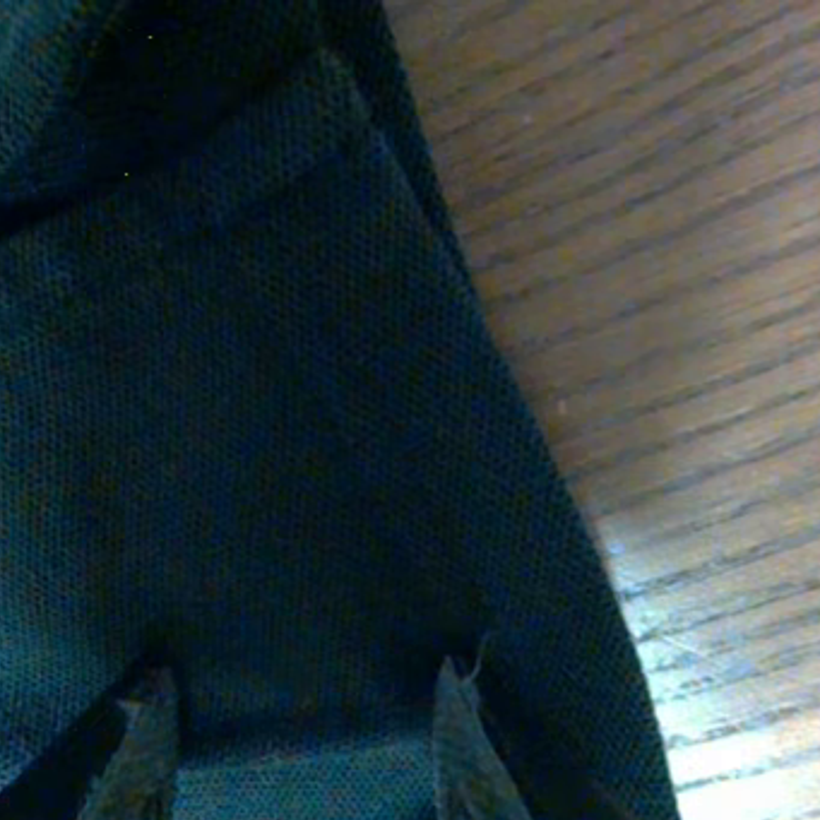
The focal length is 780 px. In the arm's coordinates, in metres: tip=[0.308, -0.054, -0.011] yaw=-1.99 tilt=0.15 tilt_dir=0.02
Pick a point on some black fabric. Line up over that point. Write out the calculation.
Black fabric: pixel (37, 400)
Where the gripper would land: (308, 715)
Gap right in the image ≈ -0.030 m
Gap up in the image ≈ 0.039 m
Image right, in the arm's axes = (cos(yaw), sin(yaw)) = (cos(-1.99), sin(-1.99)) = (-0.407, -0.913)
Image up, in the arm's axes = (-sin(yaw), cos(yaw)) = (0.913, -0.407)
Move = gap right · image right + gap up · image up = -0.030 · (-0.407, -0.913) + 0.039 · (0.913, -0.407) = (0.048, 0.012) m
New position = tip + move = (0.308, -0.054) + (0.048, 0.012) = (0.356, -0.042) m
Distance to move = √(0.048² + 0.012²) = 0.049 m
Already lined up (within 0.02 m)? 0.049 ≥ 0.02, so no
